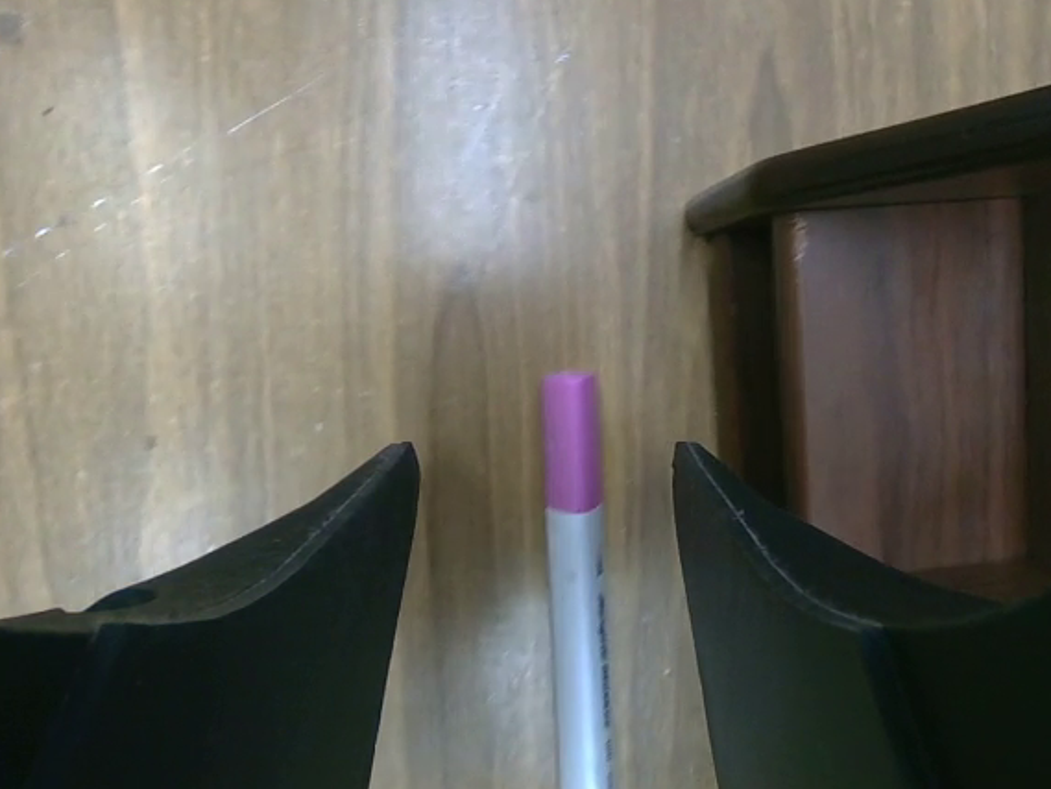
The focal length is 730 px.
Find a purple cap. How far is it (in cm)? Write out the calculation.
Pixel: (569, 392)
Edges: (570, 372), (574, 512)
Size in the image = sqrt((574 - 570)^2 + (512 - 372)^2) = 140 px
True size ≈ 3.1 cm
Distance from the camera = focal length * true size / size in the image = 730 * 3.1 / 140 = 16.2 cm
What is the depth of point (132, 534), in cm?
15.7
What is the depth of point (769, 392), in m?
0.158
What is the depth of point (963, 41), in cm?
17.7
